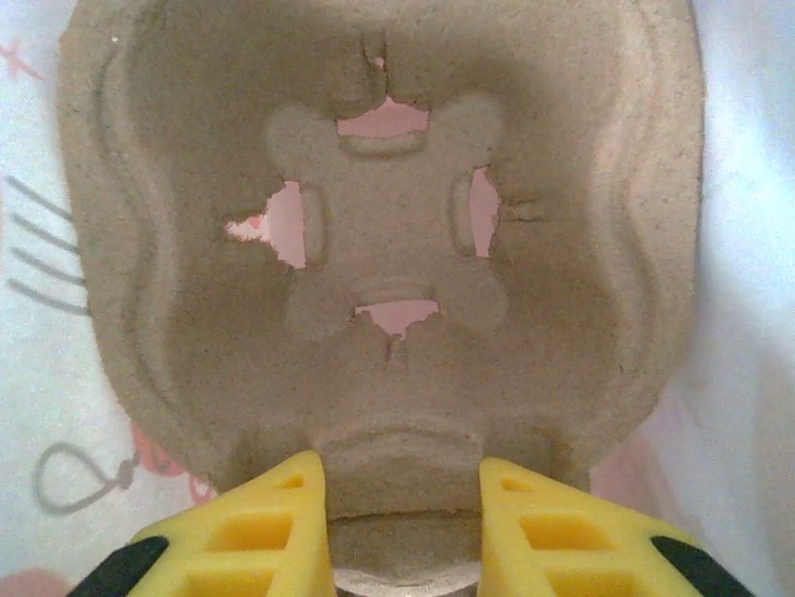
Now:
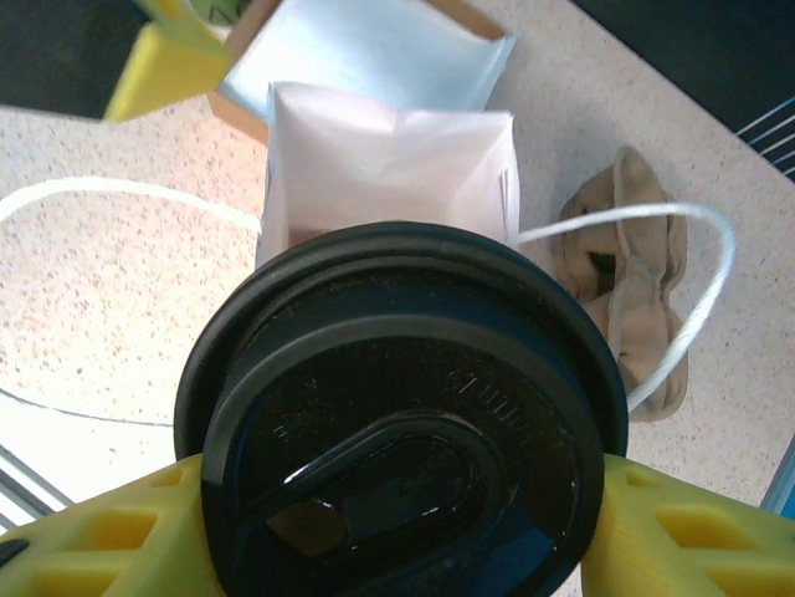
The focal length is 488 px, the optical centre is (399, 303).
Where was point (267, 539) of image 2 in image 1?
moved
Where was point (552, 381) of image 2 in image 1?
moved
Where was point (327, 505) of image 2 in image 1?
moved
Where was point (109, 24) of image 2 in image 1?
moved
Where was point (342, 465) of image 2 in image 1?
moved
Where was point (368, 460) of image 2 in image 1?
moved
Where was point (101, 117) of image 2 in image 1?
moved
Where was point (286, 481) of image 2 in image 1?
moved
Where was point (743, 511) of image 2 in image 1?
on the gripper
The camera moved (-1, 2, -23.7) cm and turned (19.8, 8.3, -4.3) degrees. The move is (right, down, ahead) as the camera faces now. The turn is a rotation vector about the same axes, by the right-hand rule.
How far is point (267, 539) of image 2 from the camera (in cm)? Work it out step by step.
Same point in image 1: it moved, so can't triangulate
Estimated depth ≈ 8.4 cm
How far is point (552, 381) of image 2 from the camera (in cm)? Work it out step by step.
Same point in image 1: it moved, so can't triangulate
Estimated depth ≈ 7.3 cm
